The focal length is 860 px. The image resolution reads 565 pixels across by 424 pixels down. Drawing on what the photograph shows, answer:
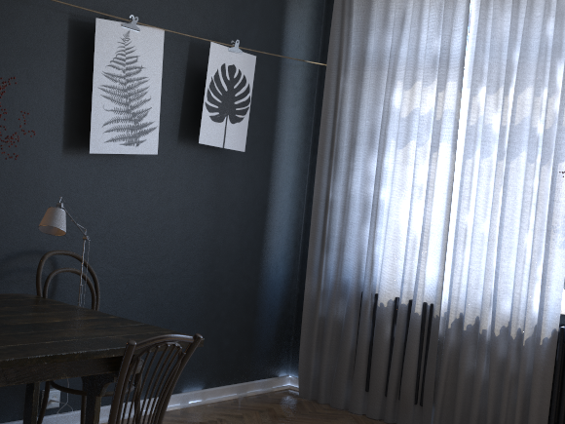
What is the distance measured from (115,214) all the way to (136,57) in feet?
2.71

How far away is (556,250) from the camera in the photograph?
4.58 m

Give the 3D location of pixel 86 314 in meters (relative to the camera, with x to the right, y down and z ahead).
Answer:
(-0.81, 0.42, 3.50)

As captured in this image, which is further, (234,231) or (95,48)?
(234,231)

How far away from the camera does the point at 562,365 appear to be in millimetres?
4623

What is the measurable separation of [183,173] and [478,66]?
5.70ft

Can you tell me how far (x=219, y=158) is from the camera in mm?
5082

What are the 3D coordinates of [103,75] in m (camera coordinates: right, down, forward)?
(-0.88, -0.67, 4.21)

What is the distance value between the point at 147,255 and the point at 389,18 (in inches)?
81.5

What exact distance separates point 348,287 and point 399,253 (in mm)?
414

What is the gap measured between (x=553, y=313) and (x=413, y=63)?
163 cm

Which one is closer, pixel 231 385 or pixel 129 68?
pixel 129 68

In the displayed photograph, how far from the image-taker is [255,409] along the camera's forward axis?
5.12 m

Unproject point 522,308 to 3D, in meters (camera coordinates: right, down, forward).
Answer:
(1.27, 0.51, 4.69)

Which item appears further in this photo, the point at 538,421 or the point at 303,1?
the point at 303,1

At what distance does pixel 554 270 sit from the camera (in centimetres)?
459

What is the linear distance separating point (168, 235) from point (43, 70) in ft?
3.99

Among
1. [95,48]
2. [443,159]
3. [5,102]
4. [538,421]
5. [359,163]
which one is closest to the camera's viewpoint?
[5,102]

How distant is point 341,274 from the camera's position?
5.43 m

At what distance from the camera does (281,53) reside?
17.9ft

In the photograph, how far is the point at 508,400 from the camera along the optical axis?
185 inches

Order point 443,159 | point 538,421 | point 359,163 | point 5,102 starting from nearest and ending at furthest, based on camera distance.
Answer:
point 5,102 → point 538,421 → point 443,159 → point 359,163

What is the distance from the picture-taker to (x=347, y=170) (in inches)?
212
